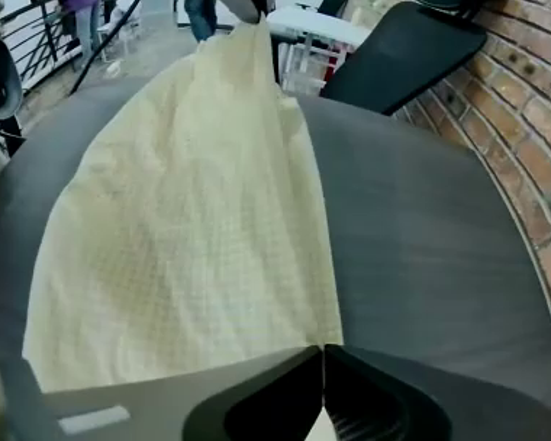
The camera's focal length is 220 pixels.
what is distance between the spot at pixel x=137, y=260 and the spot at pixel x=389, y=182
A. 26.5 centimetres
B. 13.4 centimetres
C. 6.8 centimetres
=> A
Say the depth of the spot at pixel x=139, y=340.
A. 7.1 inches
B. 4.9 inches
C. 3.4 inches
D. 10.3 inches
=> B
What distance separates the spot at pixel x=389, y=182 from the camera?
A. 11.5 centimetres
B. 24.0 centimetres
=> B
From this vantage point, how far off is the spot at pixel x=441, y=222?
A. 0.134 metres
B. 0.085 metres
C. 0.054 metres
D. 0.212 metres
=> D
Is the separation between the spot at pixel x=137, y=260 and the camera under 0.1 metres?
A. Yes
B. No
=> B
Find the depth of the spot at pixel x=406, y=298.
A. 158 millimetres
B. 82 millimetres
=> A
